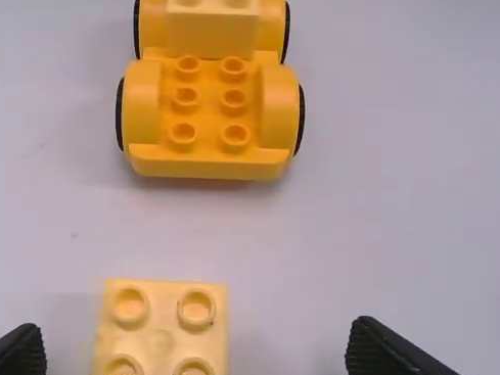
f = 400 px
Relative to the jaws, the side-to-side position of the yellow block near 157,367 is 0.009m left.
